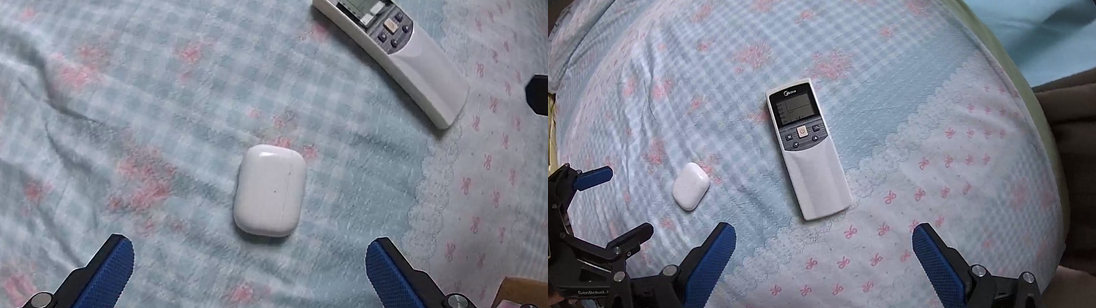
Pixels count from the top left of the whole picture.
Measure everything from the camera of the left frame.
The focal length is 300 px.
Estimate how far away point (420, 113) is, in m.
0.220
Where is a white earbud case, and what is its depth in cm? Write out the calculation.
Pixel: (269, 195)
Edge pixels: (262, 236), (277, 146)
Size in pixels = √((277 - 262)² + (236 - 146)²) = 91 px
Physical size ≈ 5.9 cm
Depth = focal length · physical size / size in pixels = 300 · 5.9 / 91 = 19.5 cm
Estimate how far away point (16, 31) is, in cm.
19.0
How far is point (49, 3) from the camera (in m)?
0.197
